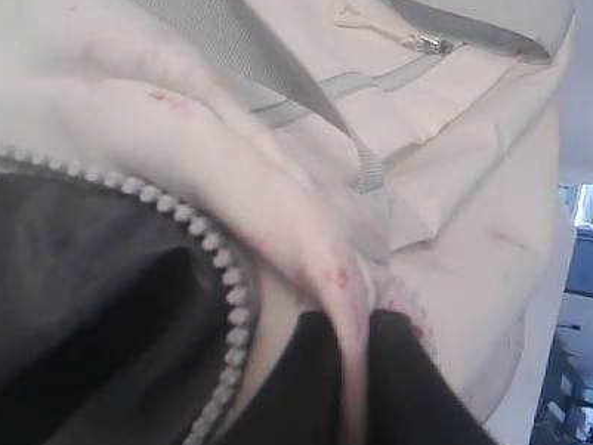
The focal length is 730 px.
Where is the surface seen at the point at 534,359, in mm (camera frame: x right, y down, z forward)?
(276, 159, 847)

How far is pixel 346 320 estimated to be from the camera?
0.354 ft

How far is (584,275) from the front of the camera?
222.1cm

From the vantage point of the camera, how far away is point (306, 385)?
0.091 metres

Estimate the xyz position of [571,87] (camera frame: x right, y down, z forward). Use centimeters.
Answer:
(28.9, -14.1, 74.2)

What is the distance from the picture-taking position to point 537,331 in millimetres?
845

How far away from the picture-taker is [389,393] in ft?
0.298

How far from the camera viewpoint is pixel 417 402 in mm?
88

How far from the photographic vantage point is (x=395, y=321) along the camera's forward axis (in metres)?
0.111

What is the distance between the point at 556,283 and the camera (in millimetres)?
895

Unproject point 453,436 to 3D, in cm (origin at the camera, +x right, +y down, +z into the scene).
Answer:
(1.7, 2.3, 8.1)

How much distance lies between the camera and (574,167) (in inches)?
35.72
